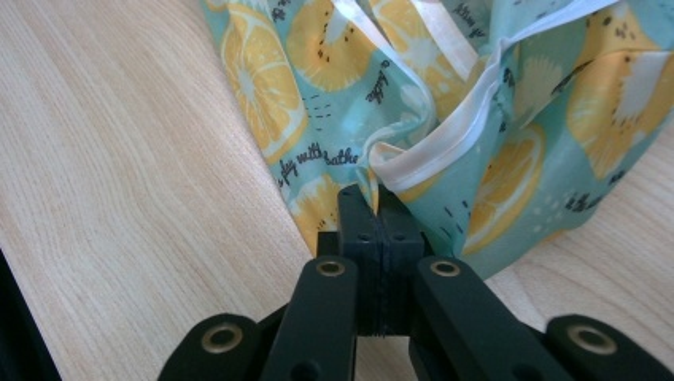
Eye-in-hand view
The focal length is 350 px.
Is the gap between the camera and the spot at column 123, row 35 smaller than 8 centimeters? No
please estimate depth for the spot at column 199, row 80 About 15.0 centimeters from the camera.
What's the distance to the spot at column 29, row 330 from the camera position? The depth is 11.8 centimeters.
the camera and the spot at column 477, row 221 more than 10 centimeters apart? No
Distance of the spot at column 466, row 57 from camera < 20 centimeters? Yes
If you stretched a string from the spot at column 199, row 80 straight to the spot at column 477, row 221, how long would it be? It comes to 12.8 centimeters.
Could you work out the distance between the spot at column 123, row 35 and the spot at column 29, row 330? They're about 13.1 centimeters apart.
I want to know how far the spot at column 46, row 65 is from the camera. About 16.1 centimeters from the camera.
